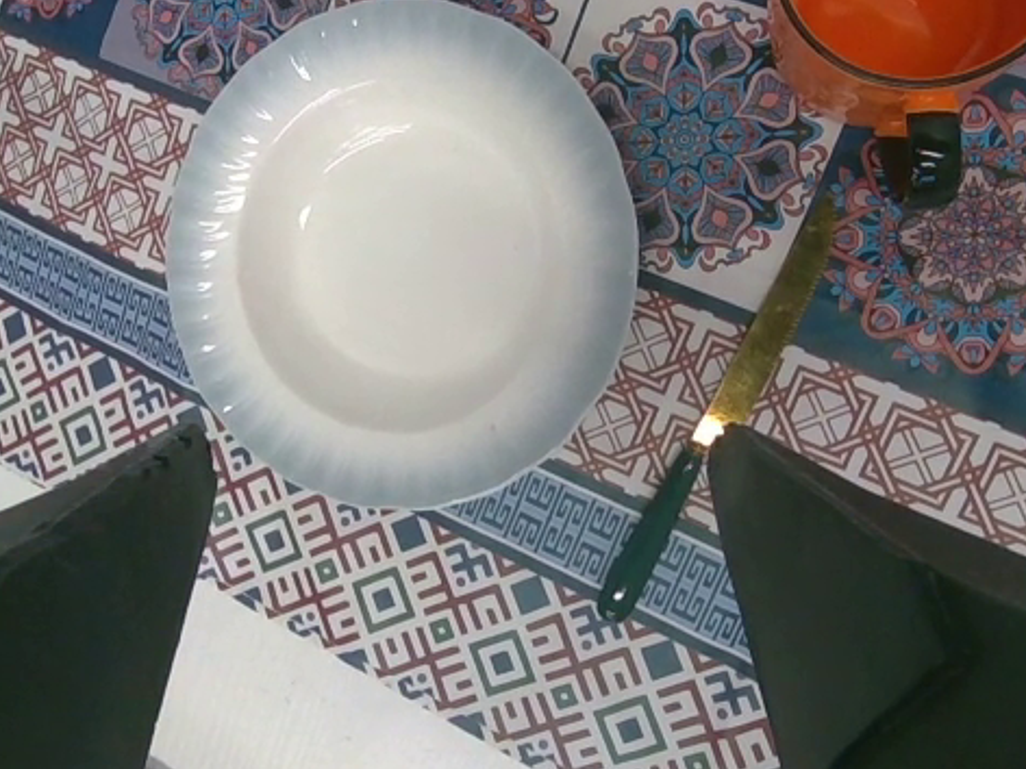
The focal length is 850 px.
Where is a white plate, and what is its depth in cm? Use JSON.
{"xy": [403, 237], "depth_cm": 37.6}
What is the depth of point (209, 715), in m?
0.43
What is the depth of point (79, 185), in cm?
43.8
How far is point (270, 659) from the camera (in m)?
0.42
